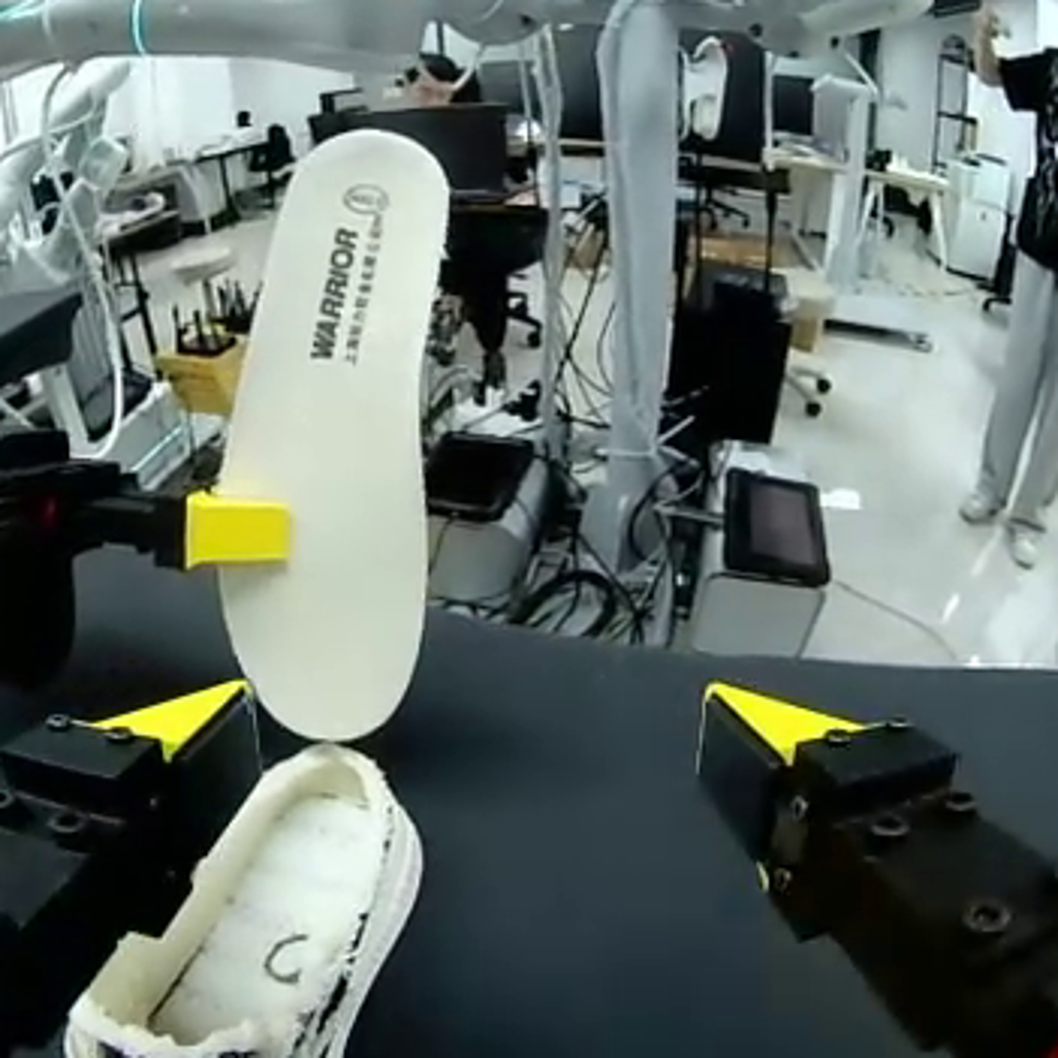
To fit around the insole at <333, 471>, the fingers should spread 7 cm.
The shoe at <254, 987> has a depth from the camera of 19 cm.
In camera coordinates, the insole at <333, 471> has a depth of 23 cm.
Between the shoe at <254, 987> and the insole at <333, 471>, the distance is 22 cm.
